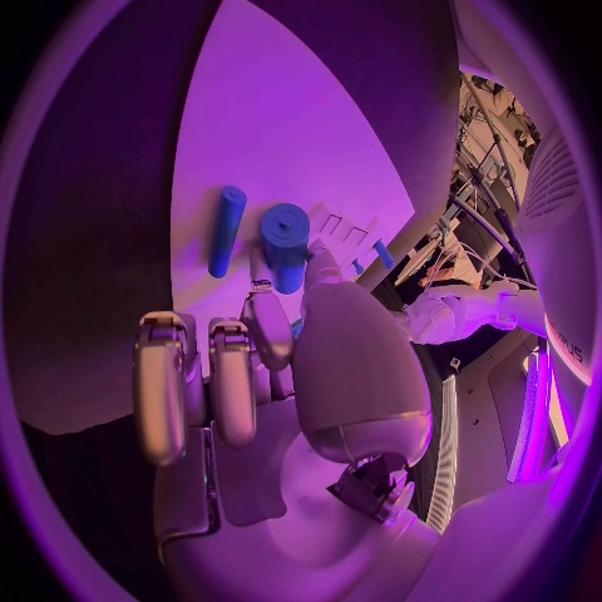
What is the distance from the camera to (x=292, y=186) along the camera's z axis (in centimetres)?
10.7

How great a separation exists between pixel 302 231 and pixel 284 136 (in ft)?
0.160

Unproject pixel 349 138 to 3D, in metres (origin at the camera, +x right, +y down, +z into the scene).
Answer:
(0.038, -0.094, 0.097)

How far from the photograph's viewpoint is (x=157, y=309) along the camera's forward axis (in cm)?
11.3

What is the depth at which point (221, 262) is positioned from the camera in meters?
0.100

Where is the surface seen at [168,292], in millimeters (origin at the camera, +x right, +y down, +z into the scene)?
(-101, -5, 111)

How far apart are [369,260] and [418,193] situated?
0.142 m

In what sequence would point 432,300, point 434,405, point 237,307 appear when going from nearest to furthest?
point 237,307, point 432,300, point 434,405

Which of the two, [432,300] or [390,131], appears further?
[432,300]

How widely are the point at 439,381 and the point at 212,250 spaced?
341.8cm

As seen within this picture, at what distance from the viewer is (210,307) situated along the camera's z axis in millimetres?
153

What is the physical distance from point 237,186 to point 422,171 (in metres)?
0.264

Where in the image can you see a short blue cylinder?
(285, 240)

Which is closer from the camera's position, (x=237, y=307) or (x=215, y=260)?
(x=215, y=260)

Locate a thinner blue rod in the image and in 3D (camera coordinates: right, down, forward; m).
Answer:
(226, 231), at (-0.039, -0.031, 0.087)

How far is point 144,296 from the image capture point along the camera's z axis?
98mm

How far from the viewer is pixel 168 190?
6.5 cm

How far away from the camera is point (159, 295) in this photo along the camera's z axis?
107 mm

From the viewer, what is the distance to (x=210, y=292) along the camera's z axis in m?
0.138
